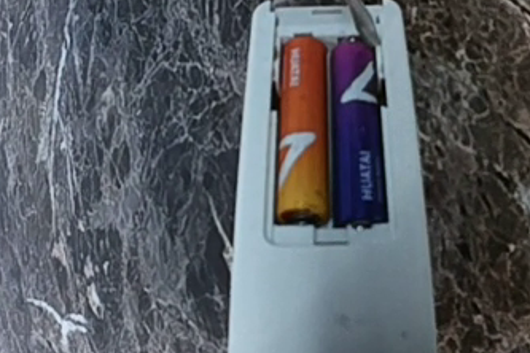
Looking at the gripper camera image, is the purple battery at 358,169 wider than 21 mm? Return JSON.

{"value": false}

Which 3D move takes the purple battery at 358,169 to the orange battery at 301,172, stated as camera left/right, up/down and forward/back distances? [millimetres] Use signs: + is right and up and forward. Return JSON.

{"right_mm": -11, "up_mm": -1, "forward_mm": 0}

